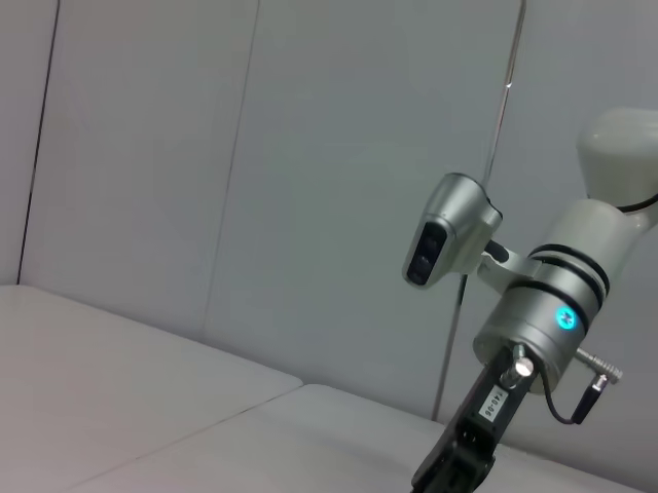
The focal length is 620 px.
The range from the camera to point 388,346 is 838mm.
Between point 126,25 and point 353,337, the more distant from the lens is point 126,25.
The estimated distance from point 353,337 to point 126,25 is 610mm.
Checking point 516,430 against point 192,342, the one with less depth is point 516,430.
